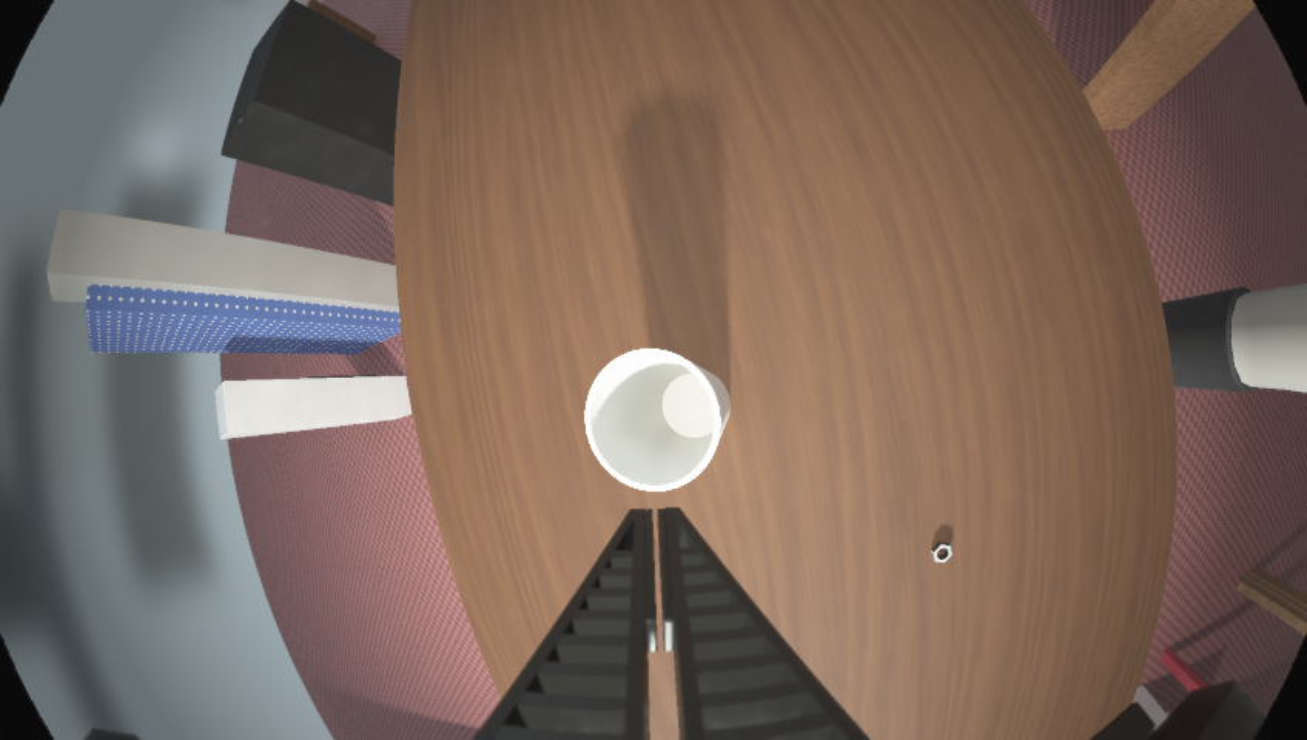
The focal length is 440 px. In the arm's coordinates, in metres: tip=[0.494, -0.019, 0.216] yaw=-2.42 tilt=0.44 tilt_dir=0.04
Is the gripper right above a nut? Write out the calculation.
Nut: pixel (942, 557)
Going straight down, the gripper lands at: (757, 417)
Gap right in the picture ~ 0.133 m
Gap up in the picture ~ -0.102 m
Picture right, in the arm's axes = (cos(yaw), sin(yaw)) = (cos(-2.42), sin(-2.42)) = (-0.751, -0.661)
Picture up, in the arm's axes = (-sin(yaw), cos(yaw)) = (0.661, -0.751)
Move = gap right * picture right + gap up * picture up = 0.133 * (-0.751, -0.661) + (-0.102) * (0.661, -0.751) = (-0.167, -0.011) m
Goal = tip + move = (0.494, -0.019) + (-0.167, -0.011) = (0.327, -0.030) m
Distance to move = sqrt((-0.167)**2 + (-0.011)**2) = 0.167 m
Lined up (within 0.02 m)? 0.167 >= 0.02, so no
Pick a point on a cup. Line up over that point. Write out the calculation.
Cup: pixel (655, 418)
Going straight down, the gripper lands at: (757, 417)
Gap right in the picture ~ -0.065 m
Gap up in the picture ~ 0.002 m
Picture right, in the arm's axes = (cos(yaw), sin(yaw)) = (cos(-2.42), sin(-2.42)) = (-0.751, -0.661)
Picture up, in the arm's axes = (-sin(yaw), cos(yaw)) = (0.661, -0.751)
Move = gap right * picture right + gap up * picture up = -0.065 * (-0.751, -0.661) + 0.002 * (0.661, -0.751) = (0.050, 0.041) m
Goal = tip + move = (0.494, -0.019) + (0.050, 0.041) = (0.544, 0.022) m
Distance to move = sqrt(0.050**2 + 0.041**2) = 0.065 m
Lined up to begin with (within 0.02 m)? 0.065 >= 0.02, so no
